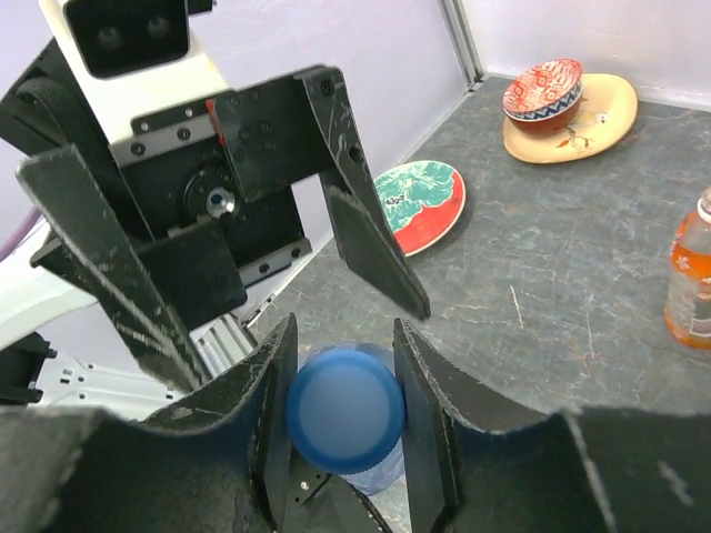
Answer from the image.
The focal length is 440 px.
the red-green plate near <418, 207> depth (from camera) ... 0.758 m
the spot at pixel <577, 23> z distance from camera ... 0.683 m
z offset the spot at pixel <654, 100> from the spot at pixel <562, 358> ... 0.140 m
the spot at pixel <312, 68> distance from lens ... 0.204 m
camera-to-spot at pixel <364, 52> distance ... 0.787 m
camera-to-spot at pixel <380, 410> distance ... 0.113 m
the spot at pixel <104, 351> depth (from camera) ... 0.755 m
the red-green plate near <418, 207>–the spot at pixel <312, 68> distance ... 0.570 m
